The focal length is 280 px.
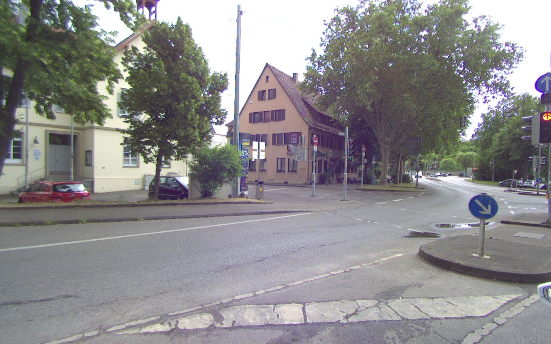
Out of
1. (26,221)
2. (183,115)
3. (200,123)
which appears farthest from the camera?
(200,123)

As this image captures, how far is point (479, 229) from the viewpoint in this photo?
25.9 ft

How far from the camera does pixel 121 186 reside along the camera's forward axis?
21.8m

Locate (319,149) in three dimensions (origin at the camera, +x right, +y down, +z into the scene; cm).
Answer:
(522, -297, 3516)

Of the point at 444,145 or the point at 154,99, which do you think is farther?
the point at 444,145

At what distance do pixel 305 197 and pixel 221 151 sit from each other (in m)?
7.08

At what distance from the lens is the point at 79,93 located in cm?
1225

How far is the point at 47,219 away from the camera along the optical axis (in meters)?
7.15

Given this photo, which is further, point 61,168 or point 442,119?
point 442,119

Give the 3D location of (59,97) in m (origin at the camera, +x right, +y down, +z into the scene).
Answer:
(-9.37, -3.17, 12.13)

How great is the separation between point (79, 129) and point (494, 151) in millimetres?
72913

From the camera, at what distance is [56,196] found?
39.4 ft

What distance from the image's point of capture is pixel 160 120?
11.7m

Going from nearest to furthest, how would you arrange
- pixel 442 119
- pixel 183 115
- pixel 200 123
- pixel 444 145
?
pixel 183 115 < pixel 200 123 < pixel 442 119 < pixel 444 145

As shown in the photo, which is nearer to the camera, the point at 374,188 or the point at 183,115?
the point at 183,115

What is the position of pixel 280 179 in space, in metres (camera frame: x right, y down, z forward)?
(0.30, 0.62, 34.28)

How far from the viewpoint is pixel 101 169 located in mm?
20733

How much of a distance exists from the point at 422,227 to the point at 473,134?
82657 millimetres

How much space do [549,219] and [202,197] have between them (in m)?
12.0

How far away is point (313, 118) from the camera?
3547 centimetres

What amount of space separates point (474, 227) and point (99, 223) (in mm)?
10345

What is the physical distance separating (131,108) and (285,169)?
2402cm

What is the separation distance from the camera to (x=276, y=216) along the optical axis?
31.1 ft
